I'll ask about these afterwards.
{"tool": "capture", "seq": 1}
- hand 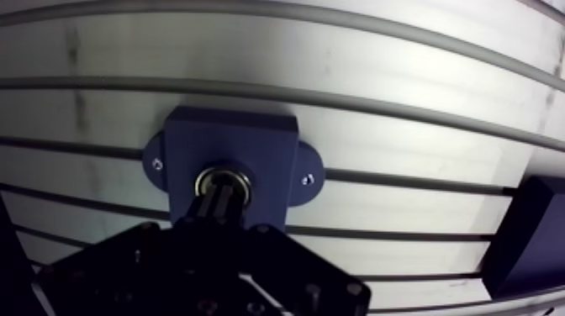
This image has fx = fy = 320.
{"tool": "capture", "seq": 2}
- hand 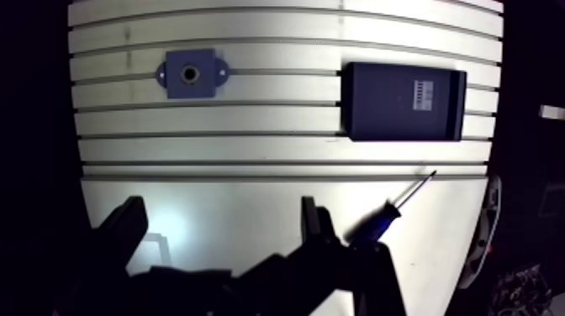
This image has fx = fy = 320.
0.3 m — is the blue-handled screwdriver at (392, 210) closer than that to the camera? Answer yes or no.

no

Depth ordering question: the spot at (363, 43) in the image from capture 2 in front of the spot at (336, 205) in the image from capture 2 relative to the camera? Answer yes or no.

yes

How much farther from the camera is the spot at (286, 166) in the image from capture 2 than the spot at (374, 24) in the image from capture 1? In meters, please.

0.372

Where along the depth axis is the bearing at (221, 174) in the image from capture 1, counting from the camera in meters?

0.176

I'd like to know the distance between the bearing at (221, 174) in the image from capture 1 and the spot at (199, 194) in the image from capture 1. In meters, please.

0.019

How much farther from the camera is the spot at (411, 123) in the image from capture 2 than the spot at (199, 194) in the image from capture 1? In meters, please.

0.334

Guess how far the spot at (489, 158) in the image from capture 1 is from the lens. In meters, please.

0.205

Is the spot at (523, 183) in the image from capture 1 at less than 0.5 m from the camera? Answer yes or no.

yes

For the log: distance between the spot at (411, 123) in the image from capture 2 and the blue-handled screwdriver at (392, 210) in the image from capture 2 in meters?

0.156

